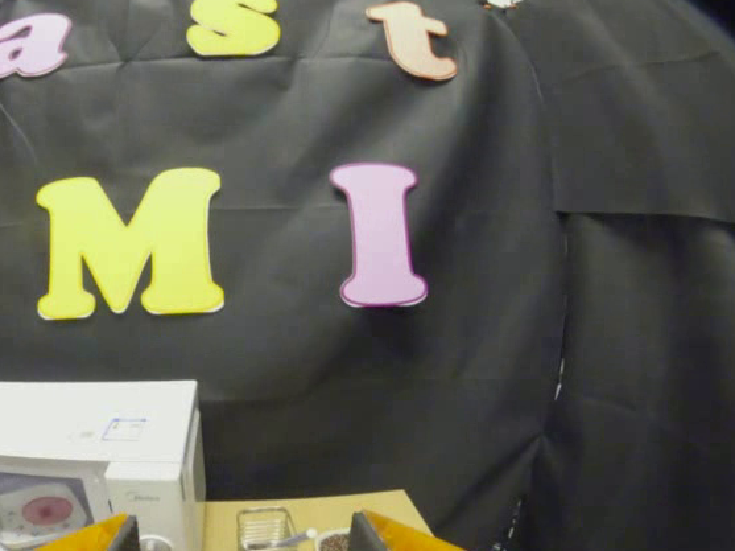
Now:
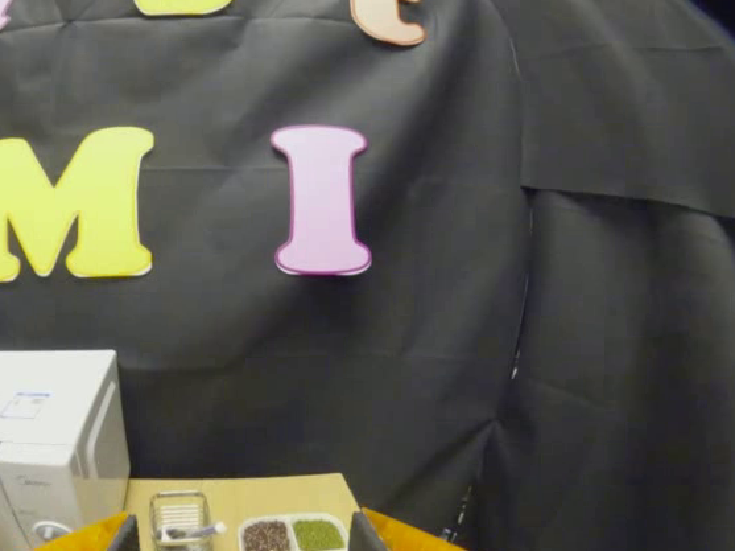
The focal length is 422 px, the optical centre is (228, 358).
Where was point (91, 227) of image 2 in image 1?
[165, 266]
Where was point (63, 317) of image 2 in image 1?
[139, 351]
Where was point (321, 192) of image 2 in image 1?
[379, 228]
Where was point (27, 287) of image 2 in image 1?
[102, 323]
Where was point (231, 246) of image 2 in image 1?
[298, 281]
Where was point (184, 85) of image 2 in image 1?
[243, 126]
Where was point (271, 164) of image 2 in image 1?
[331, 203]
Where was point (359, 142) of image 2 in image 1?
[410, 178]
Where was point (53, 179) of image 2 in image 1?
[125, 218]
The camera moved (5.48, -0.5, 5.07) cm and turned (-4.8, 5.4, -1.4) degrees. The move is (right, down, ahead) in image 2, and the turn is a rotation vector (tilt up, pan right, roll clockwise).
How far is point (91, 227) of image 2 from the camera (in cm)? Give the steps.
In image 1: (165, 266)
Lens distortion: too large to triangulate
Depth ~ 64.4 cm
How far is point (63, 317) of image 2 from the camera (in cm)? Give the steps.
In image 1: (139, 351)
Lens distortion: too large to triangulate
Depth ~ 68.1 cm
